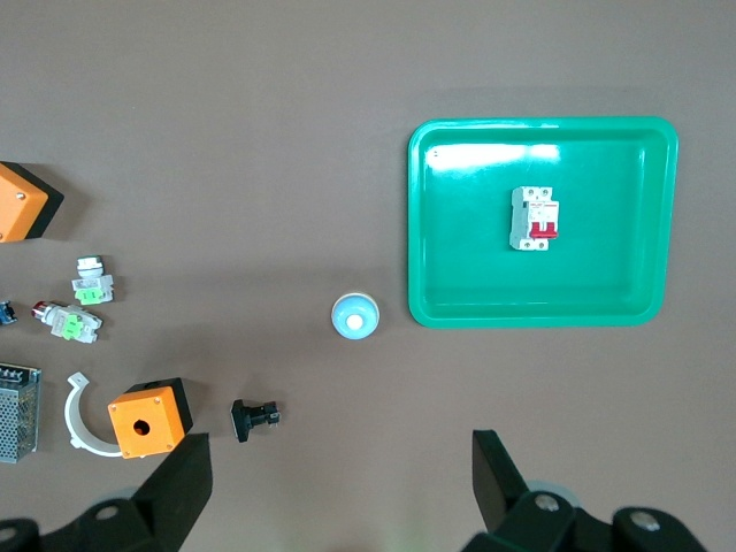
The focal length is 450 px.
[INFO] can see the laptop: No.
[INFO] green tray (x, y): <529, 282>
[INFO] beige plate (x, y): Not in the image.
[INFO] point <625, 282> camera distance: 60 cm.
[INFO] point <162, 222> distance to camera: 59 cm.
